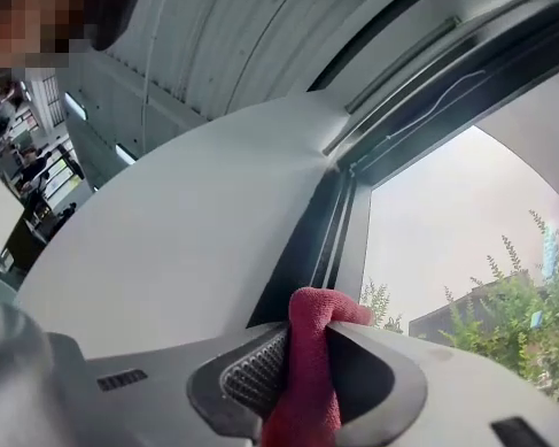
What's the distance to pixel (231,213) from the camera position?
Roughly 9.5 inches

Is pixel (366,155) less than 32 inches out from the lens? Reply YES or NO.
YES

distance camera pixel (302,194)
Roughly 13.2 inches

What's the distance to pixel (167,329) from the camera position?
Roughly 5.7 inches

What distance is pixel (278,210) from the camera at?
Roughly 11.3 inches

What's the depth of pixel (238,201) in this frame?
Roughly 10.1 inches

